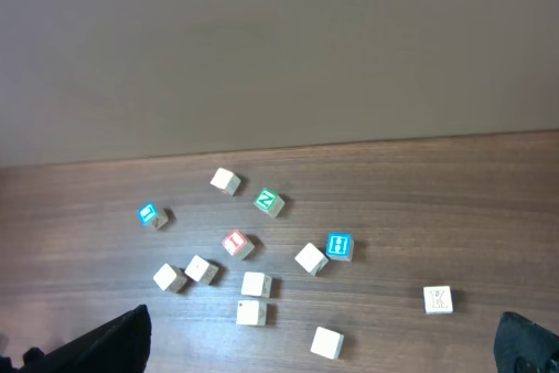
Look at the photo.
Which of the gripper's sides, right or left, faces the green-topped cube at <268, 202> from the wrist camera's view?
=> left
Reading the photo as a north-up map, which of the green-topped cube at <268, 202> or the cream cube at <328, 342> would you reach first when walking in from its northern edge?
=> the green-topped cube
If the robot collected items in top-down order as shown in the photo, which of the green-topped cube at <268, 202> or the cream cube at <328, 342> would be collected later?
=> the cream cube
